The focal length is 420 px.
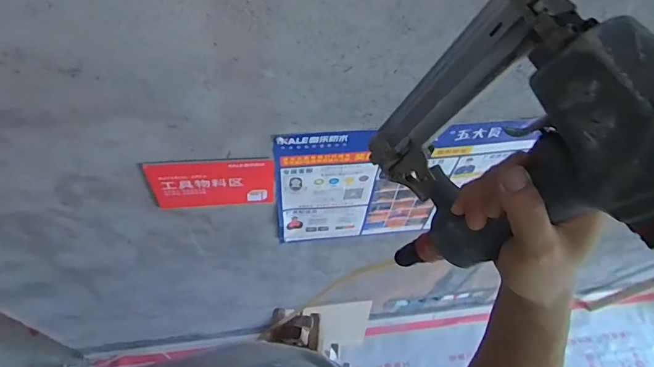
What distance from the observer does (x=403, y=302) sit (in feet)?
7.443

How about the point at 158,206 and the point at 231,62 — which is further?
the point at 158,206

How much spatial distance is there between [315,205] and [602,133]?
3.465 ft

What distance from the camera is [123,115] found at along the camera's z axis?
34.14 inches

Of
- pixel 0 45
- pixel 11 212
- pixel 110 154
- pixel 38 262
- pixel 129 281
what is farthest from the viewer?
pixel 129 281

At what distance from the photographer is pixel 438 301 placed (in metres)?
2.312

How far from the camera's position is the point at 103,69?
75.7 cm

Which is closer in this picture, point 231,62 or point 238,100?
point 231,62

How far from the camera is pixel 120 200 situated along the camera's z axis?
3.558 feet

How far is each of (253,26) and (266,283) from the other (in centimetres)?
122.7

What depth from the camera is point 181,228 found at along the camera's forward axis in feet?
4.088

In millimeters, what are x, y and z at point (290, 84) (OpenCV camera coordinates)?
(-71, -195, 836)

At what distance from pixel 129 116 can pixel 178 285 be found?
0.996m

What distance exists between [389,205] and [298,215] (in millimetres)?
278

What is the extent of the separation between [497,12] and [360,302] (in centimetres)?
198.2

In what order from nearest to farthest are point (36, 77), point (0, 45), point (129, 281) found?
point (0, 45), point (36, 77), point (129, 281)

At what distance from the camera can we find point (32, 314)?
1563 millimetres

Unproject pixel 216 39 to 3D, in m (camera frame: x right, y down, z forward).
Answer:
(-0.189, -0.249, 0.730)

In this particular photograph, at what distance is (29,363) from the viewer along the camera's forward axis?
82.68 inches

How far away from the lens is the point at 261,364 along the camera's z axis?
448mm

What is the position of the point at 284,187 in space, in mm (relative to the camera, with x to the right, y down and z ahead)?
(-115, 11, 1151)

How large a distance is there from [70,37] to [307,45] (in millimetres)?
389

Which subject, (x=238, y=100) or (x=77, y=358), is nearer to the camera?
(x=238, y=100)
